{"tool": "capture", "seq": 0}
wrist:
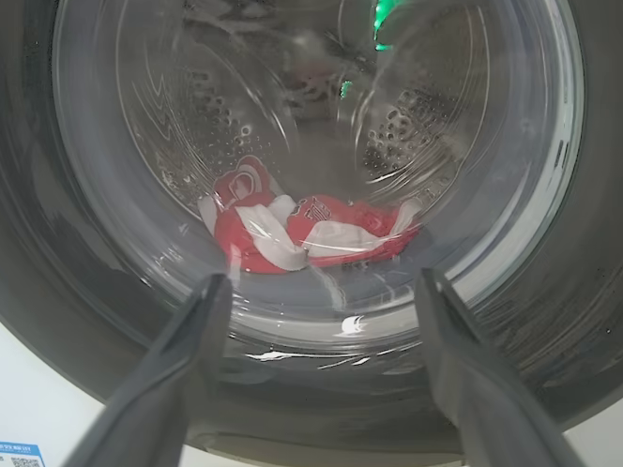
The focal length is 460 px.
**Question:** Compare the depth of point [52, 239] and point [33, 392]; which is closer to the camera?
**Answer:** Point [52, 239]

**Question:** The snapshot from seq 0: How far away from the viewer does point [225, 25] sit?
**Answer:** 31.7 centimetres

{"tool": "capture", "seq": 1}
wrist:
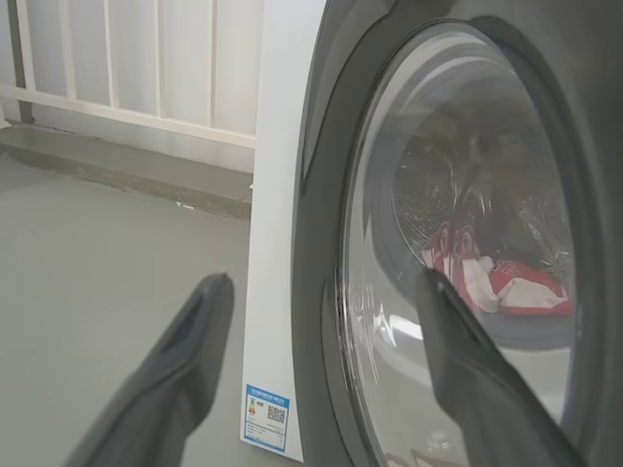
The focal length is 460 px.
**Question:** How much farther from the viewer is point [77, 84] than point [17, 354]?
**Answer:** 68.7 centimetres

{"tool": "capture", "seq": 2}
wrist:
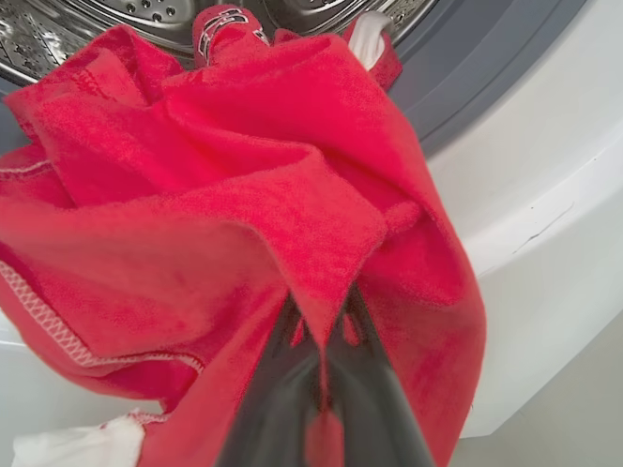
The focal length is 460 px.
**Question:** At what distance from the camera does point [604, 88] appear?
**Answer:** 19.2 centimetres

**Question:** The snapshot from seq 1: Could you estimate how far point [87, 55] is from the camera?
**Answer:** 149.2 centimetres

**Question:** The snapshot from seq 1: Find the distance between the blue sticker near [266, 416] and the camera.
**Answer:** 64.8 centimetres

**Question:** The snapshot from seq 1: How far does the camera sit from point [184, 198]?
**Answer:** 143.2 centimetres

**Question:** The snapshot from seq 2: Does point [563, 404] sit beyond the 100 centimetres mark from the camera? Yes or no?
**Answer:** No

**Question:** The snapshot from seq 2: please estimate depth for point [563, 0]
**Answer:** 16.4 centimetres

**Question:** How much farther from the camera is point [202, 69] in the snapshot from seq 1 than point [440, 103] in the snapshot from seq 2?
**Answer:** 121.7 centimetres

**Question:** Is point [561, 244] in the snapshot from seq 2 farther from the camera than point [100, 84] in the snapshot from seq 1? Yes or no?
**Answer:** No

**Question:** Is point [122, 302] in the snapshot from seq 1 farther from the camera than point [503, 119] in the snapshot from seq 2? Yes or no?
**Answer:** Yes

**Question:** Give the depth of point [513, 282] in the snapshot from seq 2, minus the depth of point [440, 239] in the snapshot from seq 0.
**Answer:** -10.6 centimetres

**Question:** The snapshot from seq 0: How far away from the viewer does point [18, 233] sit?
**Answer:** 29.6 centimetres

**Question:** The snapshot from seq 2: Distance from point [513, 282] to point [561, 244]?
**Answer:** 3.5 centimetres

